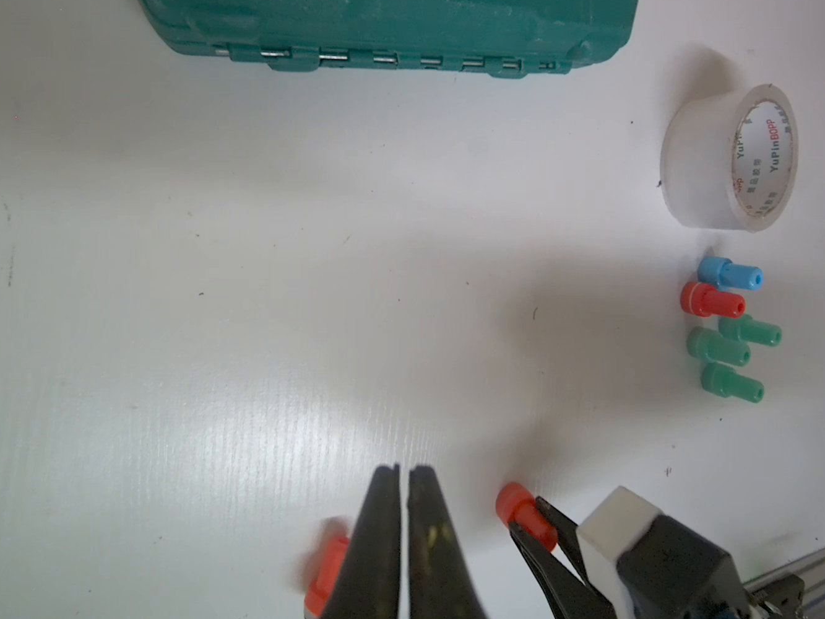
If this photo were flipped vertically, which side would the tape roll located at (731, 144) be on, right or left? Answer: right
Going from the bottom of the image toward the top, which do you get to later: the tape roll located at (731, 144) or the red cap located at (516, 503)? Answer: the tape roll
To wedge a folded napkin into the gap between the red cap located at (516, 503) and the tape roll located at (731, 144), which side of the tape roll located at (731, 144) should it go against, from the camera's view: right or left? Answer: left
If this photo were turned upside down, which would then appear lower in it: the red cap located at (516, 503) or the tape roll located at (731, 144)? Answer: the tape roll
